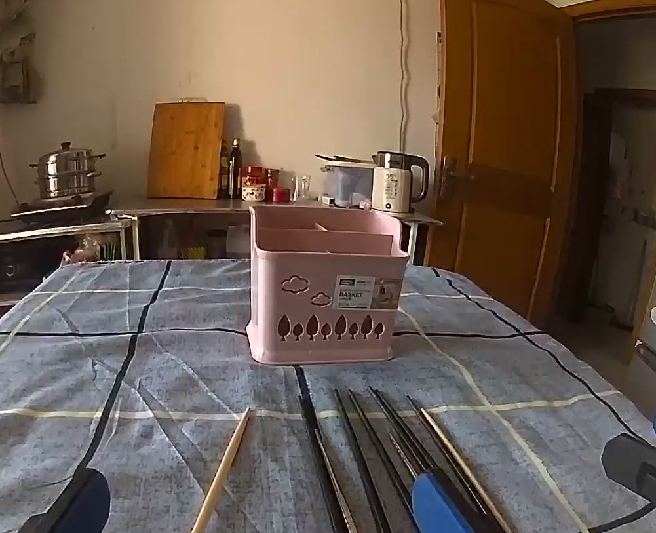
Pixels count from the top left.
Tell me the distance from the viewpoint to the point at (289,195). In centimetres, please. 171.0cm.
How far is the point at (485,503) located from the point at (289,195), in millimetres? 1582mm.
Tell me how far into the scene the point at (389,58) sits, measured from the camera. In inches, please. 69.0in.
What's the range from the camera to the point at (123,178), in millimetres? 1614mm.
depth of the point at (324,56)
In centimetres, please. 169.5cm.
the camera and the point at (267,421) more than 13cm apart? Yep.
